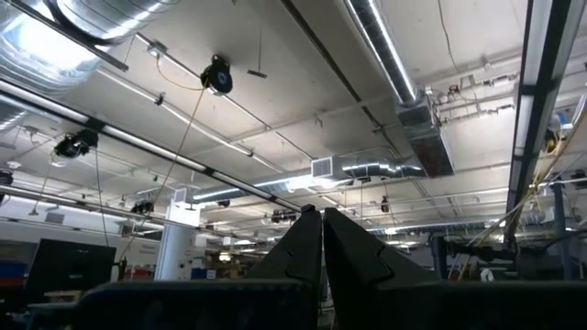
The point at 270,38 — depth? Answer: 2.13 metres.
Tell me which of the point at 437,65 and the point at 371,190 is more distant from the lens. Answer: The point at 371,190.
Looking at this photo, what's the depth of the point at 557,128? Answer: 2.83 metres.
